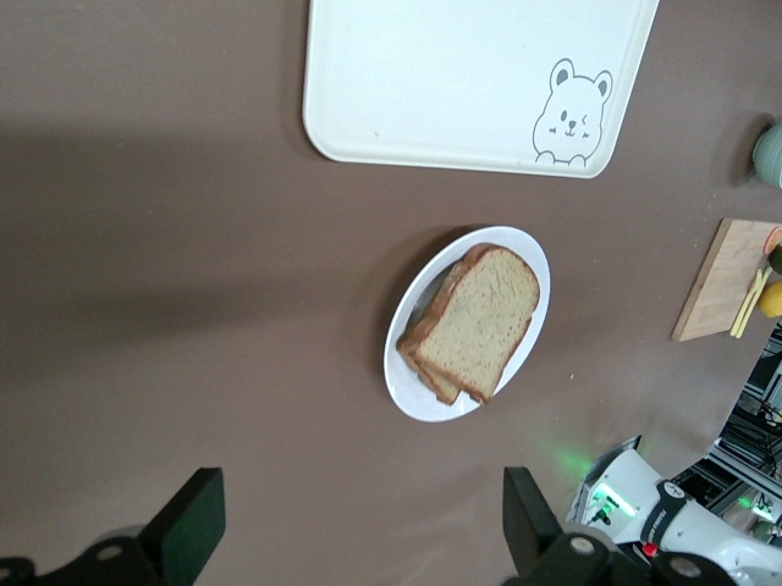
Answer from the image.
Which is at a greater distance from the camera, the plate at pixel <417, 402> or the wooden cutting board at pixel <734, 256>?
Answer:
wooden cutting board
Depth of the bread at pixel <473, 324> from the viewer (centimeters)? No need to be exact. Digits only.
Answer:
45
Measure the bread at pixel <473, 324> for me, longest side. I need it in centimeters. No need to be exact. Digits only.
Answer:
16
